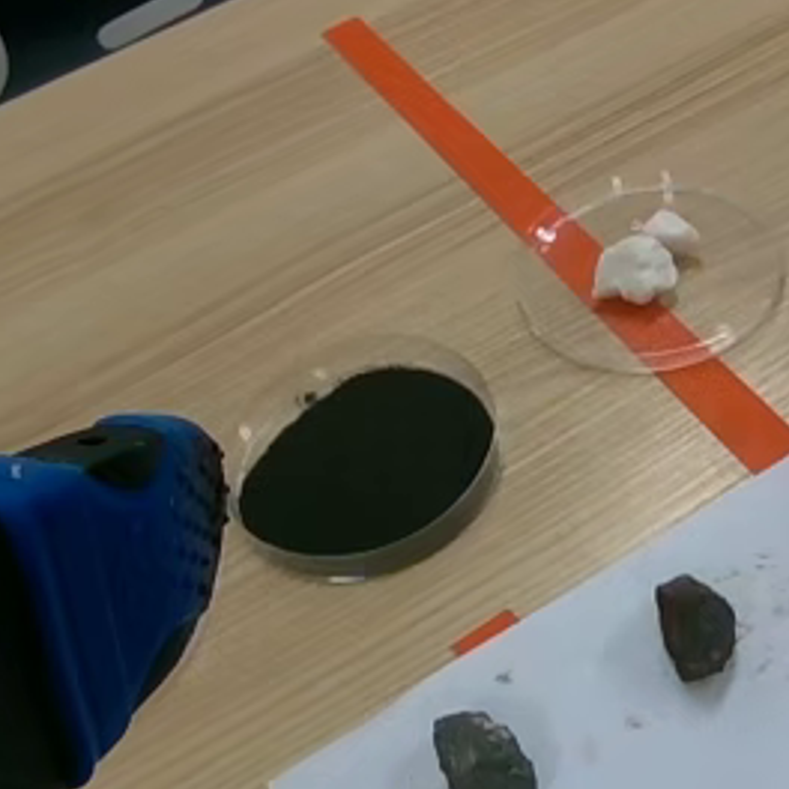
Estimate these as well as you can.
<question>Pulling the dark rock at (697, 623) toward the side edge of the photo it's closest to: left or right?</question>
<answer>Right.</answer>
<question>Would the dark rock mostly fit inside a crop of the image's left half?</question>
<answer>No.</answer>
